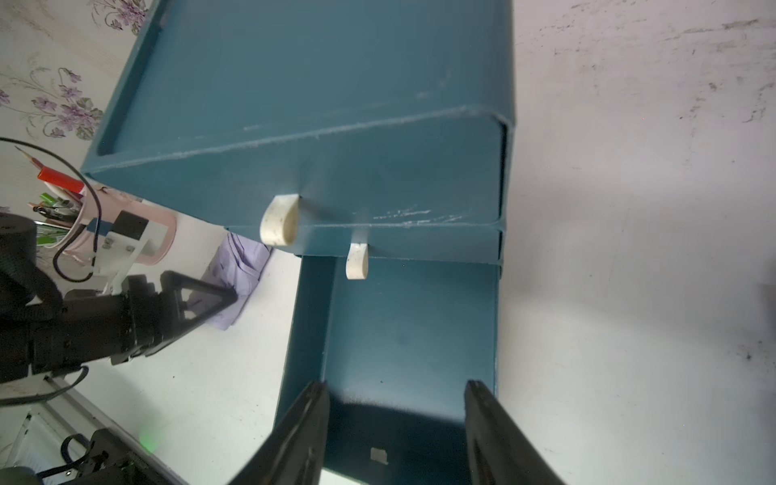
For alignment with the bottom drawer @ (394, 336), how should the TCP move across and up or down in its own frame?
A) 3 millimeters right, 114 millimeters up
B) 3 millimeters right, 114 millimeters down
B)
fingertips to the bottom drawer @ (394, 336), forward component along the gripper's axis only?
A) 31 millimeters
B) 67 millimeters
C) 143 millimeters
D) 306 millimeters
C)
